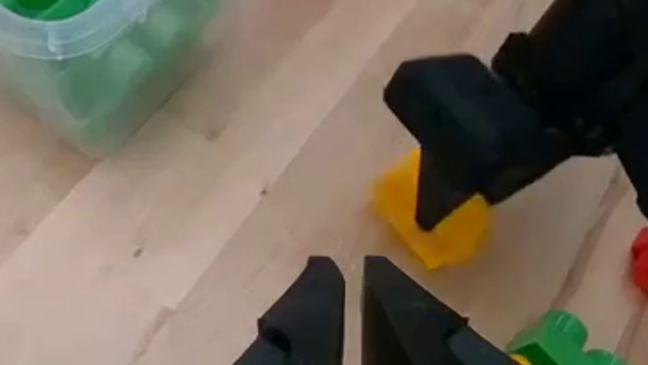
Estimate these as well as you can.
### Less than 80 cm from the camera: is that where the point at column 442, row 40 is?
Yep

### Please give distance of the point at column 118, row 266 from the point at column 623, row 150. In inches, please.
10 in

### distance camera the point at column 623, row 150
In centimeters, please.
26 cm

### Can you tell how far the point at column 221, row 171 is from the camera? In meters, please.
0.36 m

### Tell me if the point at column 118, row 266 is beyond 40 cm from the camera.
Nope

